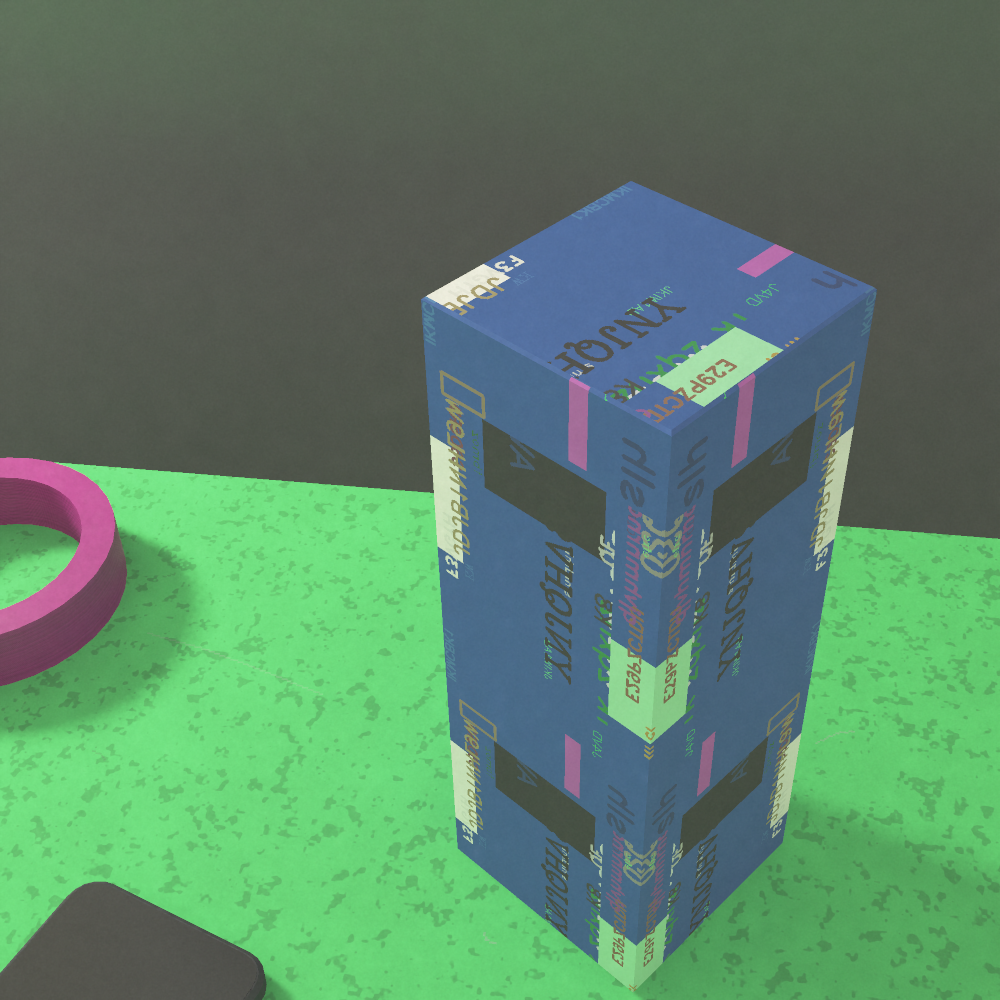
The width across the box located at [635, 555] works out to 10.3cm.
